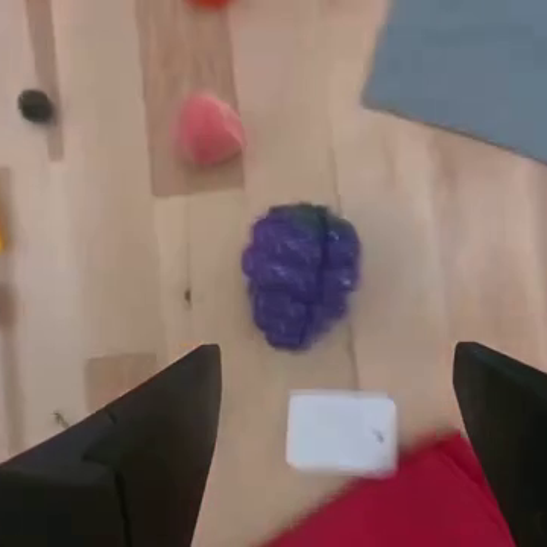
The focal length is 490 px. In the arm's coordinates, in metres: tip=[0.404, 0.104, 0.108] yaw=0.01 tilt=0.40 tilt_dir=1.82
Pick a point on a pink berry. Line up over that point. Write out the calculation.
Pink berry: pixel (208, 129)
Where the gripper would land: (340, 323)
Offset right in the picture ≈ -0.057 m
Offset up in the picture ≈ 0.085 m
Picture right, in the arm's axes = (cos(yaw), sin(yaw)) = (cos(0.01), sin(0.01)) = (1.000, 0.010)
Picture up, in the arm's axes = (-sin(yaw), cos(yaw)) = (-0.010, 1.000)
Move = offset right · picture right + offset up · picture up = -0.057 · (1.000, 0.010) + 0.085 · (-0.010, 1.000) = (-0.058, 0.084) m
Goal = tip + move = (0.404, 0.104) + (-0.058, 0.084) = (0.346, 0.188) m
Length of the move = √((-0.058)² + 0.084²) = 0.102 m
Already lined up (within 0.02 m)? 0.102 ≥ 0.02, so no
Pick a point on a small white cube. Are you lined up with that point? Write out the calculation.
Small white cube: pixel (339, 433)
Where the gripper would land: (340, 323)
Offset right in the picture ≈ 0.000 m
Offset up in the picture ≈ -0.050 m
Picture right, in the arm's axes = (cos(yaw), sin(yaw)) = (cos(0.01), sin(0.01)) = (1.000, 0.010)
Picture up, in the arm's axes = (-sin(yaw), cos(yaw)) = (-0.010, 1.000)
Move = offset right · picture right + offset up · picture up = 0.000 · (1.000, 0.010) + (-0.050) · (-0.010, 1.000) = (0.001, -0.050) m
Goal = tip + move = (0.404, 0.104) + (0.001, -0.050) = (0.405, 0.054) m
Length of the move = √(0.001² + (-0.050)²) = 0.050 m
Lined up (within 0.02 m)? 0.050 ≥ 0.02, so no
